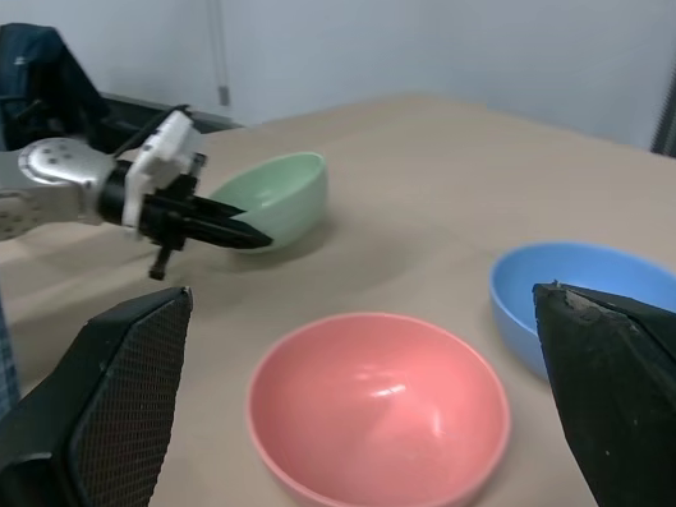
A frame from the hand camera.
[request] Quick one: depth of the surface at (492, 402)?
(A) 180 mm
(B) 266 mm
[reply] (B)
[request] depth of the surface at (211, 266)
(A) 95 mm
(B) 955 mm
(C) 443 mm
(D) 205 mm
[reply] (C)
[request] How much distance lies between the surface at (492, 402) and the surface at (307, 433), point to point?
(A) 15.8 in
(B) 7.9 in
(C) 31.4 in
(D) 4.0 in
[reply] (D)
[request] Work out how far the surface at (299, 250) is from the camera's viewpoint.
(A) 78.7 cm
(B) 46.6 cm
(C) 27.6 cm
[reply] (B)
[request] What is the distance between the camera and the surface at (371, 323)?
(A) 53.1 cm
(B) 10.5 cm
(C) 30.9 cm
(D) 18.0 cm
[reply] (C)
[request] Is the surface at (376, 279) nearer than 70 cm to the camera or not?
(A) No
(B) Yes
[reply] (B)
